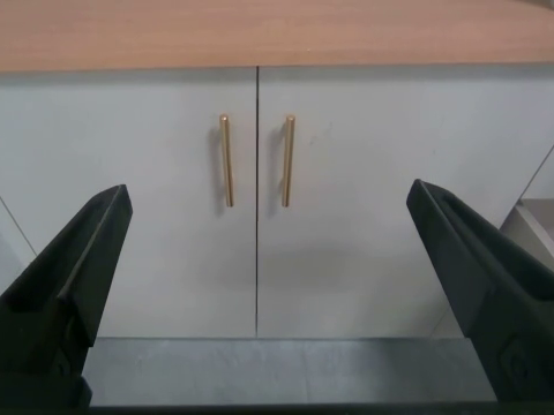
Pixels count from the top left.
Which is the closer of the two, the spot at (358, 34) or the spot at (204, 269)?

The spot at (358, 34).

If I'm looking through this camera, how far away is the spot at (203, 292)?

68.9 centimetres.

please estimate depth for the spot at (1, 141)

43.2 centimetres.

Please report the distance between the lens and the spot at (55, 61).

37.1 centimetres.

